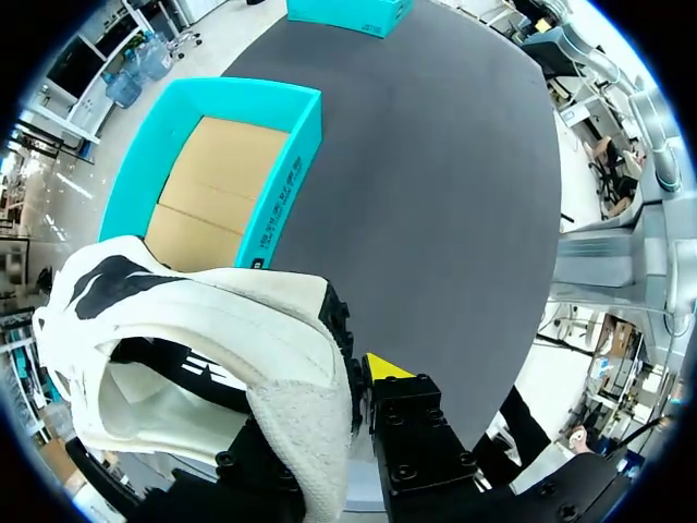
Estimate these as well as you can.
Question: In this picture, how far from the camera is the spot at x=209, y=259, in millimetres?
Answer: Roughly 357 mm.

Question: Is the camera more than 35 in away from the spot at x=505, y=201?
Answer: Nope.

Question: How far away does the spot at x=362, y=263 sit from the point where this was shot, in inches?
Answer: Roughly 15.3 in.

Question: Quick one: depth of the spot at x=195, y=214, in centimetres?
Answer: Roughly 35.2 cm.

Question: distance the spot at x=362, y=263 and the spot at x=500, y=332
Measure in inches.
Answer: Roughly 14.2 in.

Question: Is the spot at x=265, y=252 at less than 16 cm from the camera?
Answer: Nope.

